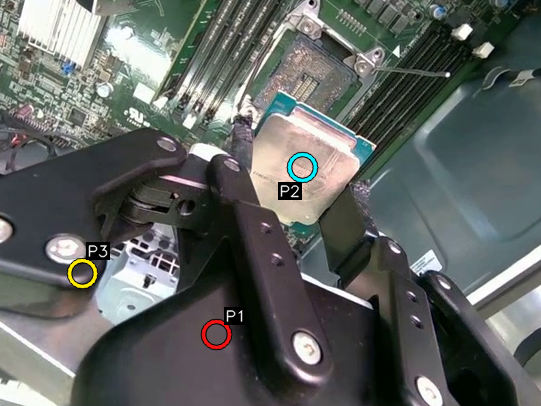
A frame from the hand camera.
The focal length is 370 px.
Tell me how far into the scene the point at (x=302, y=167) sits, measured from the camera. The estimated depth of the point at (x=302, y=167) from the camera is 143 mm.
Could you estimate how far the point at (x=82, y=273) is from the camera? From where the picture was taken, the point at (x=82, y=273) is about 58 mm away.
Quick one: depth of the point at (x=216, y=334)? The camera depth at the point at (x=216, y=334) is 64 mm.
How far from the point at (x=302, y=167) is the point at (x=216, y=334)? The Euclidean distance from the point at (x=216, y=334) to the point at (x=302, y=167) measures 91 mm.
